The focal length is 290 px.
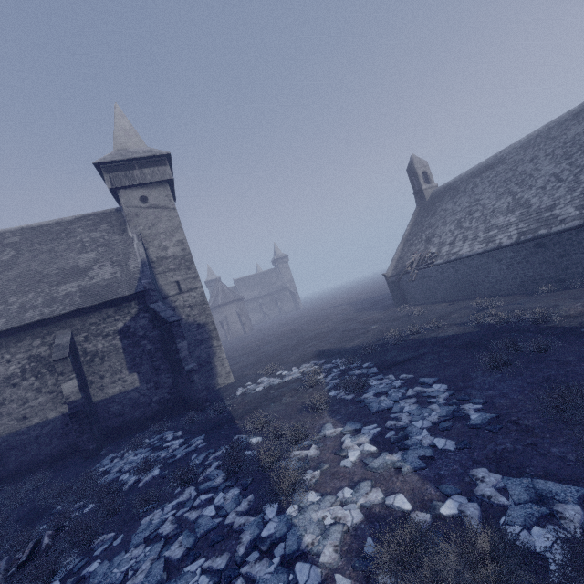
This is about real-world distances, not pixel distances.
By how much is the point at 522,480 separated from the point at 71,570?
29.4 ft

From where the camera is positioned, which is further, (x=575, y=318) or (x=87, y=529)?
(x=575, y=318)

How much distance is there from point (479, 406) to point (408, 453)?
231cm

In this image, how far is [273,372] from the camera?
17.6 metres

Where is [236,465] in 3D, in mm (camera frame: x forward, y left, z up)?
(7777, 1470, -4630)

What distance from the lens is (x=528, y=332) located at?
10.6 metres

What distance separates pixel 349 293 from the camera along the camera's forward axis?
247 ft

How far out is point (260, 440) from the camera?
363 inches

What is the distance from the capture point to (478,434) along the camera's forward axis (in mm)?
6137

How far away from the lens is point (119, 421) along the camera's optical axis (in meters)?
14.8

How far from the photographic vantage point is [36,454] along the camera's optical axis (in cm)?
1370

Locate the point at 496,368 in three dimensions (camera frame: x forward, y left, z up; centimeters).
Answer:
(837, -587, -218)

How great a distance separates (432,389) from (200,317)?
14415 mm

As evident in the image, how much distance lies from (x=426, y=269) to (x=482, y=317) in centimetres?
957

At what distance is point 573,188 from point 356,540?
1858 cm

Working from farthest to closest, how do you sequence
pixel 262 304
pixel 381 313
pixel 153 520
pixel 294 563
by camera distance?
pixel 262 304
pixel 381 313
pixel 153 520
pixel 294 563

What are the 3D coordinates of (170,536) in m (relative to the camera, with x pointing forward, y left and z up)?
(6.17, 2.57, -5.16)

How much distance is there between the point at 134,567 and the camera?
5.62 m

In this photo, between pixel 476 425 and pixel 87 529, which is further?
pixel 87 529

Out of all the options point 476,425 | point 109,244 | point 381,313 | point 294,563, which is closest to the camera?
point 294,563

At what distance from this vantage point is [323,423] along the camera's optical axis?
8984 mm

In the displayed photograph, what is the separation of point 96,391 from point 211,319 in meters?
7.08

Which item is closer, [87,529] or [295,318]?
[87,529]
